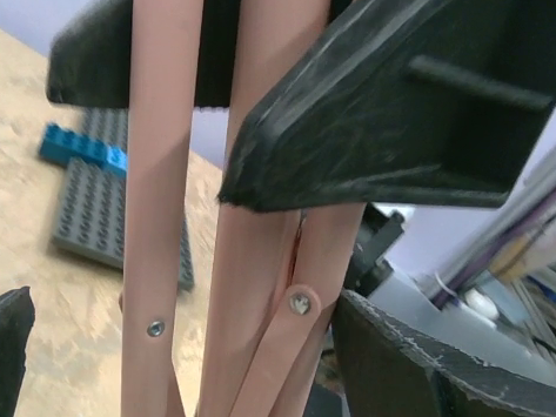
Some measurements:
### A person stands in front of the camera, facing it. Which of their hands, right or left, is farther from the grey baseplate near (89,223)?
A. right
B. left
B

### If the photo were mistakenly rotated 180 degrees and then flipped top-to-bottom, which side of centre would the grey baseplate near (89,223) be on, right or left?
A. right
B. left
A

